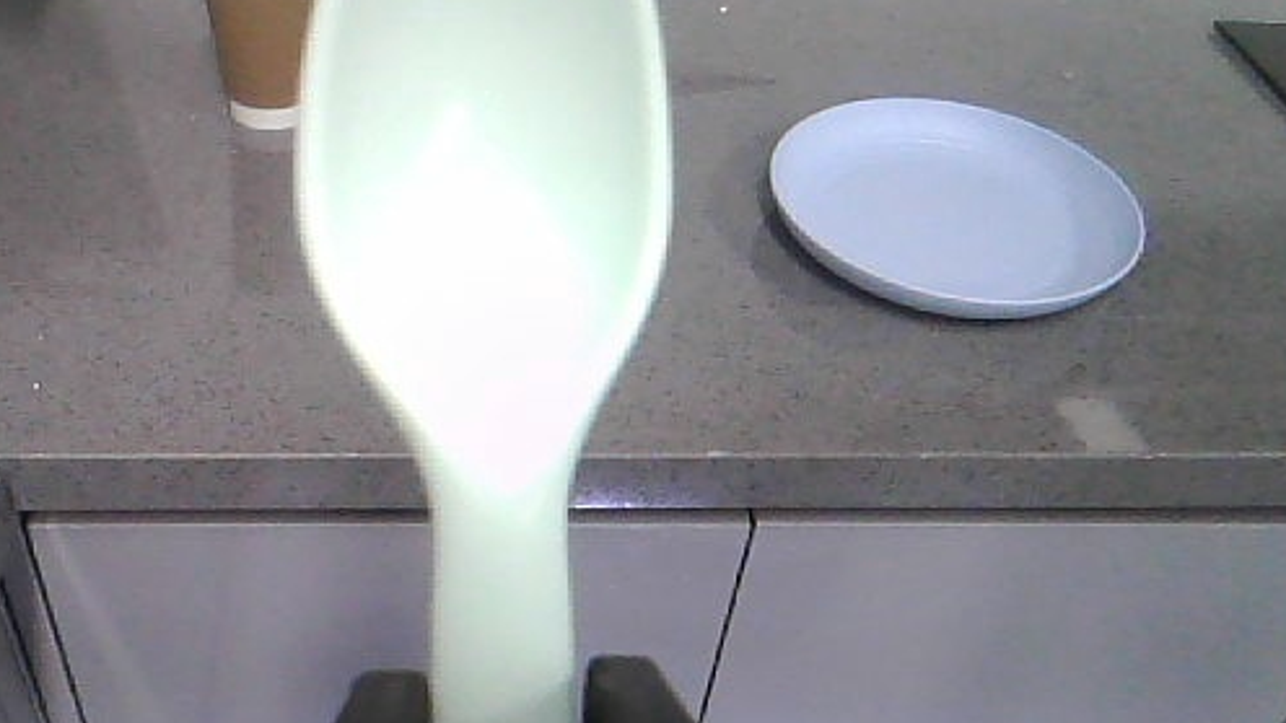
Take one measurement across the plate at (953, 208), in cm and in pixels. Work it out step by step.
Physical span ≈ 22.1 cm
Edges: (771, 172), (1142, 247)
Span in pixels = √((1142 - 771)² + (247 - 172)²) = 379 px
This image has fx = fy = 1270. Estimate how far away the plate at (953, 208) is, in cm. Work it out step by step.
Depth = focal length · physical span / span in pixels = 1270 · 22.1 / 379 = 74.1 cm
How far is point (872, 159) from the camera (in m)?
0.854
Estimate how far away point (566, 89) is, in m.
0.157
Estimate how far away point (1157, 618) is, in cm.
78.0
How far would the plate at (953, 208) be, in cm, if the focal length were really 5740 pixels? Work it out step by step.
Depth = focal length · physical span / span in pixels = 5740 · 22.1 / 379 = 334.7 cm
